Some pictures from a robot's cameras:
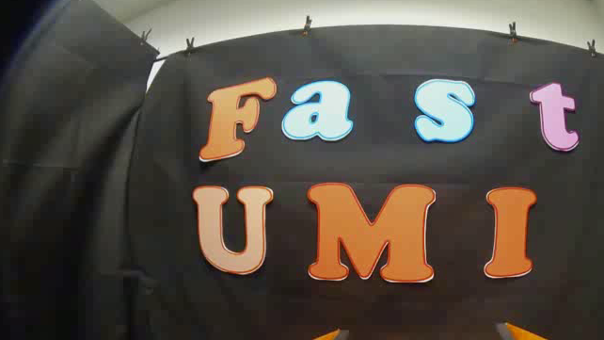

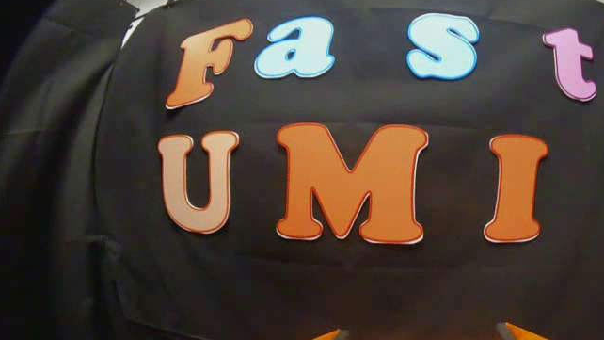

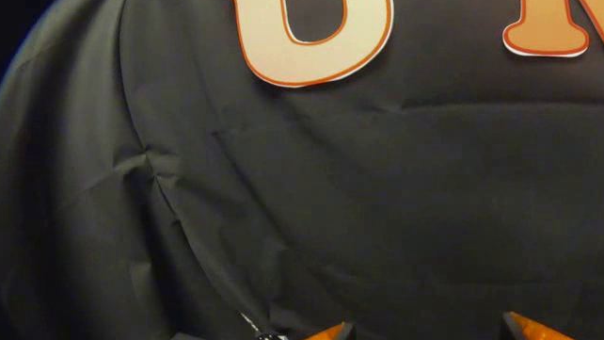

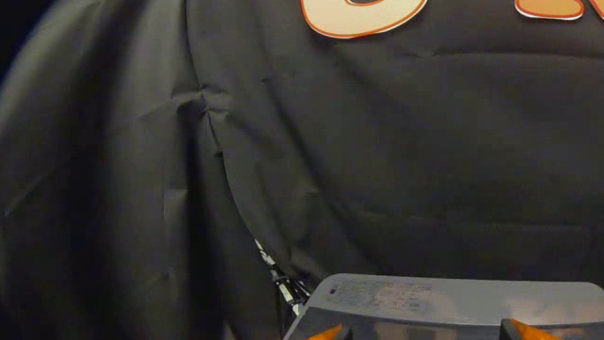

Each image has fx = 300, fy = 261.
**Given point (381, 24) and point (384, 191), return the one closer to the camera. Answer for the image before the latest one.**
Point (381, 24)

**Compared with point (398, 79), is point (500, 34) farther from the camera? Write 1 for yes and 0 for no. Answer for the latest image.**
0

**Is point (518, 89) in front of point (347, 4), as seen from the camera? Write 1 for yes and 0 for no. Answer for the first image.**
1

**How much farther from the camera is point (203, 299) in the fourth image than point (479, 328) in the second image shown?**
16.3 centimetres

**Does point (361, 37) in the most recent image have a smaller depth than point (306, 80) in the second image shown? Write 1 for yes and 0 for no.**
1

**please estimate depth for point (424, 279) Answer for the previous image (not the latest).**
52.3 centimetres

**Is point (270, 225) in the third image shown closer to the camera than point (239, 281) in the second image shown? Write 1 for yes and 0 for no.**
1

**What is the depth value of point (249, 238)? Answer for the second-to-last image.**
71.2 centimetres

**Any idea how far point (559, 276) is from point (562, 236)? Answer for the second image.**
13.5 centimetres

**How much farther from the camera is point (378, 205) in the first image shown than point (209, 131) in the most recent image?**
11.8 centimetres

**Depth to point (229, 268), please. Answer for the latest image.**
83.8 centimetres

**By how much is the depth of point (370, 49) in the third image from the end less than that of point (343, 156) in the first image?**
16.0 centimetres

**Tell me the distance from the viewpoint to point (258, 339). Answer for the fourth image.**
89.2 centimetres

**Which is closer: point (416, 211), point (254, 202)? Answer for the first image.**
Point (416, 211)

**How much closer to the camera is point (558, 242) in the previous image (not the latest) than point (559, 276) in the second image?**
19.1 centimetres

